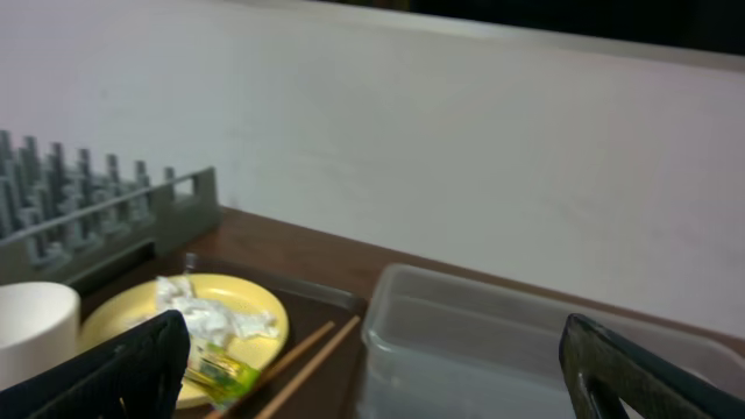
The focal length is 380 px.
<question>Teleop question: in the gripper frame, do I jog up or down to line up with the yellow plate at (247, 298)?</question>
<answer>It's down in the gripper's frame.</answer>
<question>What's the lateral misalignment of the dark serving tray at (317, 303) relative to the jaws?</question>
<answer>6.7 centimetres left, approximately.</answer>
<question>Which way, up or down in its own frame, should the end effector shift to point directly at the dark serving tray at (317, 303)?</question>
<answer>It's down.</answer>
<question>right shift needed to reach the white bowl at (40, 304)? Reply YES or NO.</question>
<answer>NO</answer>
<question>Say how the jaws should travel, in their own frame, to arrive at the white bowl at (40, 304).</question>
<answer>Move 25.4 centimetres left, 11.5 centimetres down and 15.7 centimetres forward.</answer>
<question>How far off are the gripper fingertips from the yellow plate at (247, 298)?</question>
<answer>My estimate: 37.3 centimetres.</answer>
